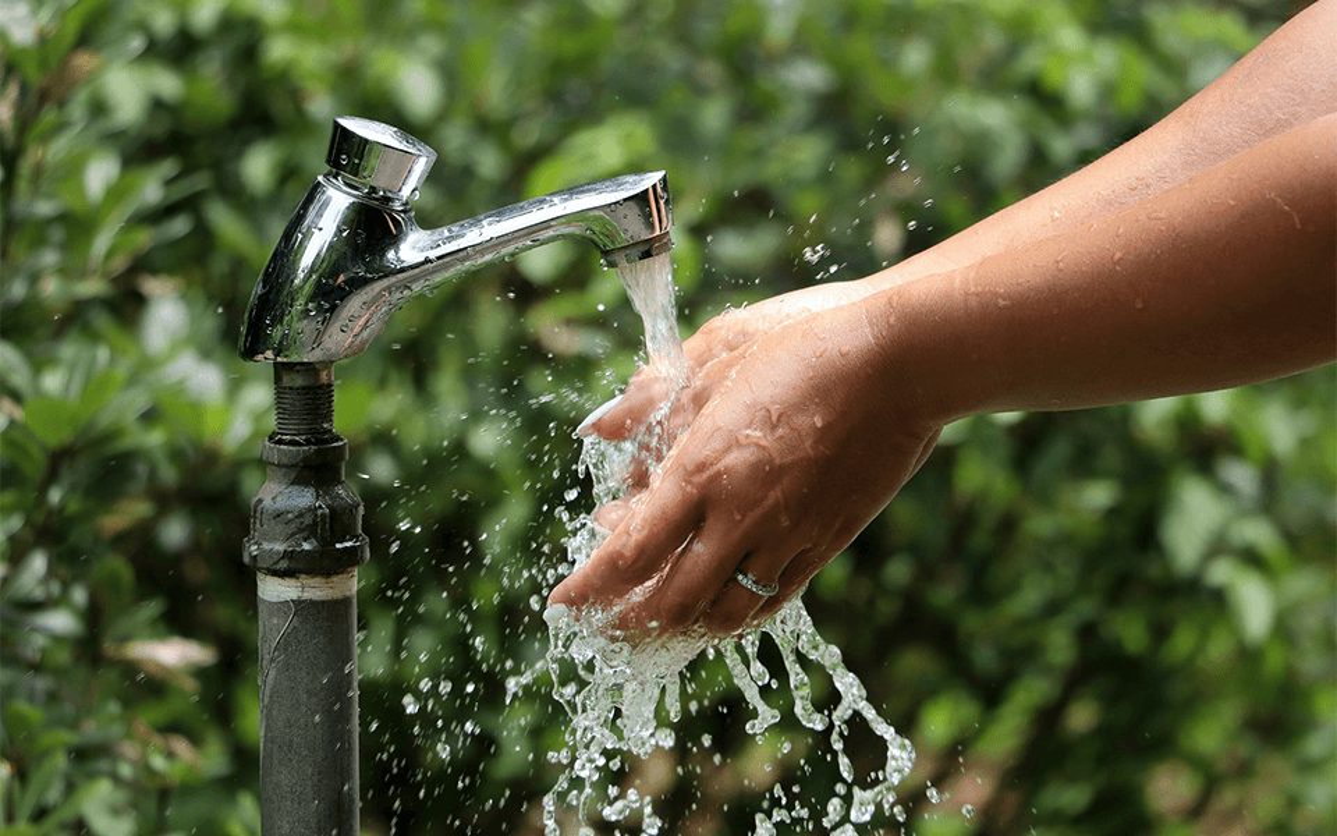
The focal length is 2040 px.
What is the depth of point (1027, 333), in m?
0.71
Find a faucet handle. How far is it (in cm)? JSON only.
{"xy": [379, 158], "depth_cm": 69.4}
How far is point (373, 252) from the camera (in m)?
0.71
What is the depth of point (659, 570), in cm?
77.9
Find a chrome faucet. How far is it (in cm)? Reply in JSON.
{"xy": [403, 258], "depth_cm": 71.2}
